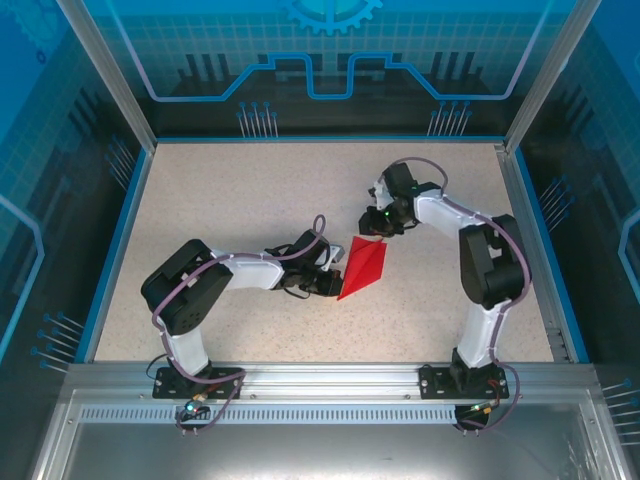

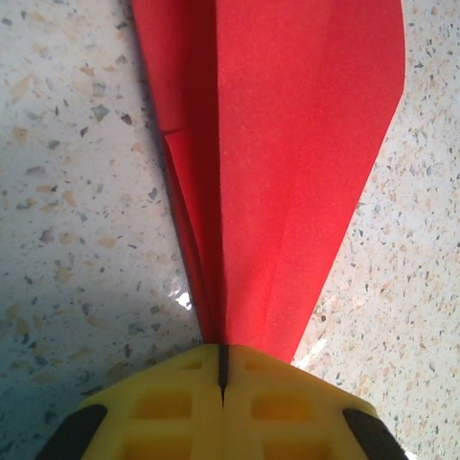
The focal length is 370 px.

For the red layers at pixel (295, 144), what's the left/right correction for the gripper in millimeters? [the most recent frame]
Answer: right: 18
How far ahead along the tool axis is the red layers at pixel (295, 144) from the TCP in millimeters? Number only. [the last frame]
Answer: 29
